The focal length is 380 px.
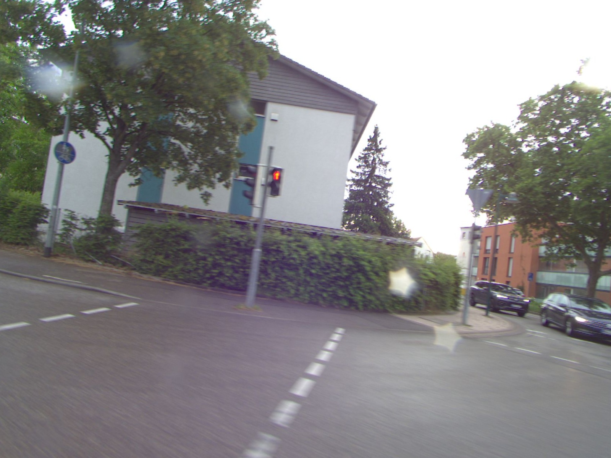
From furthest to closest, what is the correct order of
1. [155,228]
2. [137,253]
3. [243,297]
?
[155,228], [137,253], [243,297]

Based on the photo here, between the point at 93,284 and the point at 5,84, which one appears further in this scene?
the point at 5,84

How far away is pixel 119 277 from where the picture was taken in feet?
30.3

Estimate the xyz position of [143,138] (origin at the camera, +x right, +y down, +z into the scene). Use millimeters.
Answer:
(-4949, -2668, 11792)

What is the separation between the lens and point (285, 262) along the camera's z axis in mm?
10193

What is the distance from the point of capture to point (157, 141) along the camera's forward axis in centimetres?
1232

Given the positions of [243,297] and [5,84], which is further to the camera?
[5,84]

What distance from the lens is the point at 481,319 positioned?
46.0ft

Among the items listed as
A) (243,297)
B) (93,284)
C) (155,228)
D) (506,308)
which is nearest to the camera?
(93,284)

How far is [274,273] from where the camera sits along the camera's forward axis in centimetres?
995

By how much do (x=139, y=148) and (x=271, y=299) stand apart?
6.53 meters

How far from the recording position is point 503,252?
47.4 meters

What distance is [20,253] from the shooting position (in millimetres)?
10536

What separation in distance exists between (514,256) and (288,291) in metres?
43.1

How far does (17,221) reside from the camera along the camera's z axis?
11474 mm

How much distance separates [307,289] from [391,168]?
32.0 m

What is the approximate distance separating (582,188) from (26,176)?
1375 inches

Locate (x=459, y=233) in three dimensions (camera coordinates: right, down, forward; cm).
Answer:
(3120, 85, 7545)

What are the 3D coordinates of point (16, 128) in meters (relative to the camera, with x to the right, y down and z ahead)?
(-22.91, -7.66, 30.97)

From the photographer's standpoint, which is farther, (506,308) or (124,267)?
(506,308)

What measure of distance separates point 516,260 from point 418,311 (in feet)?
126

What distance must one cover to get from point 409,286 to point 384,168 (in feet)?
98.4

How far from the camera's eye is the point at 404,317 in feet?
35.2
